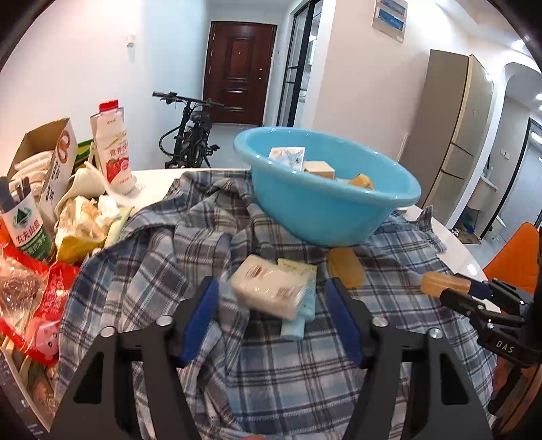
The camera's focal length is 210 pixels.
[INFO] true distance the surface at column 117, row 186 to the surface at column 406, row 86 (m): 1.99
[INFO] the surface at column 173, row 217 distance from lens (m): 0.26
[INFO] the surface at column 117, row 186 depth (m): 0.32
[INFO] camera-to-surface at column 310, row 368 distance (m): 0.16
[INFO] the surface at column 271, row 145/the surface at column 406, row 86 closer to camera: surface at column 271, row 145
